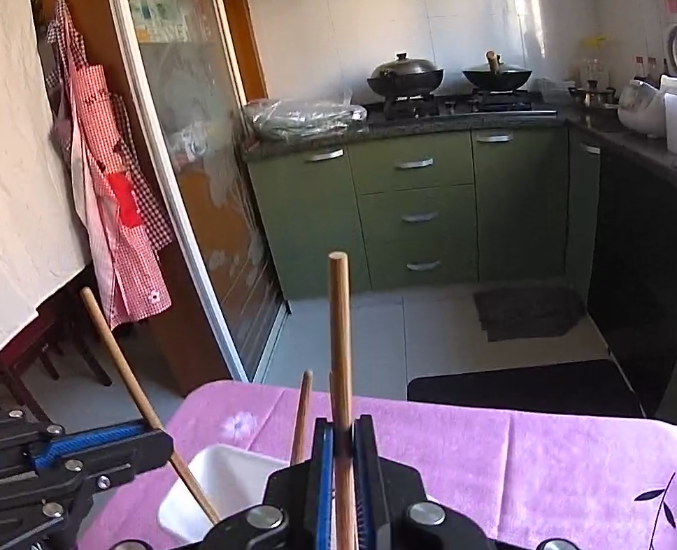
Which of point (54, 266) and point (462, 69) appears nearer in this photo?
point (54, 266)

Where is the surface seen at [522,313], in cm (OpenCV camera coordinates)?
(76.8, 14.5, 167.8)

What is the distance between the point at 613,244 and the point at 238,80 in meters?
1.603

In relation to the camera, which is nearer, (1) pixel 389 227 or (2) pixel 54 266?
(2) pixel 54 266

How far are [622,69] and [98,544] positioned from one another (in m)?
2.321

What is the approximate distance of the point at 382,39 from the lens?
1.839 m

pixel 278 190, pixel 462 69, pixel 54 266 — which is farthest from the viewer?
pixel 462 69

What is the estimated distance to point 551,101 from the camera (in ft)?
5.635

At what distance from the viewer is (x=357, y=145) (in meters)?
1.604

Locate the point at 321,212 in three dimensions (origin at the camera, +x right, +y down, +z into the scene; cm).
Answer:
(-6.9, -25.6, 175.6)

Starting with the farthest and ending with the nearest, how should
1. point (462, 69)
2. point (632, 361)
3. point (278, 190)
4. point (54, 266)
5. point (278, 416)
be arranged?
point (462, 69) → point (278, 190) → point (632, 361) → point (54, 266) → point (278, 416)

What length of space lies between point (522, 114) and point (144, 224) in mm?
1385

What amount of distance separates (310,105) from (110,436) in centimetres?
169.4

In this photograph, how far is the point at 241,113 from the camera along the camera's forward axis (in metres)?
1.748

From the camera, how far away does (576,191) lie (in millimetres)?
1470

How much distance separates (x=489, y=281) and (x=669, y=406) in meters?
1.032

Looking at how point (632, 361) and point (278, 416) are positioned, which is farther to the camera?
point (632, 361)

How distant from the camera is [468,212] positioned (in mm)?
1683

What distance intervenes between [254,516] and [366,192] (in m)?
1.667

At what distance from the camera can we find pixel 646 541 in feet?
0.774

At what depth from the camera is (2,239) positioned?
836 millimetres

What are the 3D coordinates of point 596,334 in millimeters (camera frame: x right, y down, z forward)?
(1037, 209, 1495)

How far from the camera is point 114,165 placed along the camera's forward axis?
3.505 ft
